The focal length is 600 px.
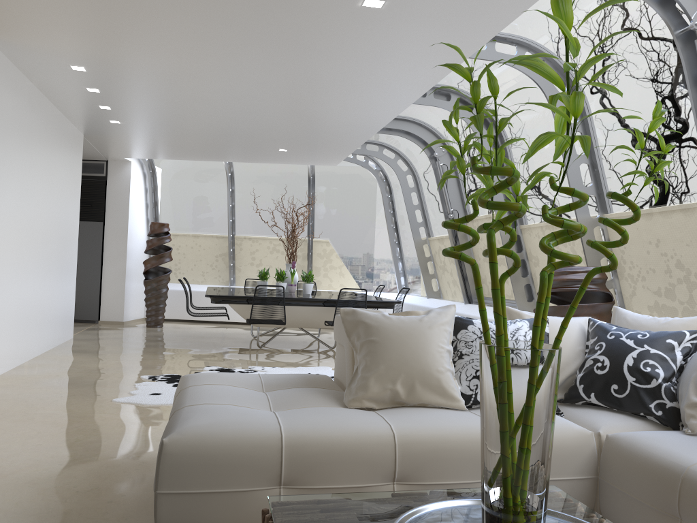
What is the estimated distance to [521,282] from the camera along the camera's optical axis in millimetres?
7066

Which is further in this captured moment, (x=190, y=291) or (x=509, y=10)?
(x=190, y=291)

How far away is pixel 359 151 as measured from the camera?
9.82 metres

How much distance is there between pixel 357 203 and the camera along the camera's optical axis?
11648 mm

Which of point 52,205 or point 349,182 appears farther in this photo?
point 349,182

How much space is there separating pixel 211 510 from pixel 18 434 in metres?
2.17

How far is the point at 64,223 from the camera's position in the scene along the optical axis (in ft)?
25.5

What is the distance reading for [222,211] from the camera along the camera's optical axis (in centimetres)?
1178

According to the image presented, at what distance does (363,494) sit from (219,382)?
5.08 ft

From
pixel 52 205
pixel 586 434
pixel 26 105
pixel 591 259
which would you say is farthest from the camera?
pixel 52 205

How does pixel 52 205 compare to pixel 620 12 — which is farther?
pixel 52 205

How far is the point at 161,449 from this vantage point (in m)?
2.24

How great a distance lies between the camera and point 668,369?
9.27ft

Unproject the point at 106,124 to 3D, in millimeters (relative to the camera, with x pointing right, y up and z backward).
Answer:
(-3169, 1796, -7904)

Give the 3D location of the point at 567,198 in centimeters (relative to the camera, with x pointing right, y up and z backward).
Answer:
(222, 64, -612)

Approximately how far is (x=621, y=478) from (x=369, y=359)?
3.86ft

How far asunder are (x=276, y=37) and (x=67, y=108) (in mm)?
3739

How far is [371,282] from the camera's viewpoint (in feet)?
39.5

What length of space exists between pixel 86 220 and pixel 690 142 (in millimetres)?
9526

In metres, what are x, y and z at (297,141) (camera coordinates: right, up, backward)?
(-0.71, 1.68, -8.44)

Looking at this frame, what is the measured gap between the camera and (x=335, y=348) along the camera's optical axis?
343 inches

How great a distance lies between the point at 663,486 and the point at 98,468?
2.71m

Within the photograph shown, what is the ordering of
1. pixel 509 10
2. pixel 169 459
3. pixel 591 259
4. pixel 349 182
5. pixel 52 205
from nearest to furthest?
pixel 169 459, pixel 509 10, pixel 591 259, pixel 52 205, pixel 349 182
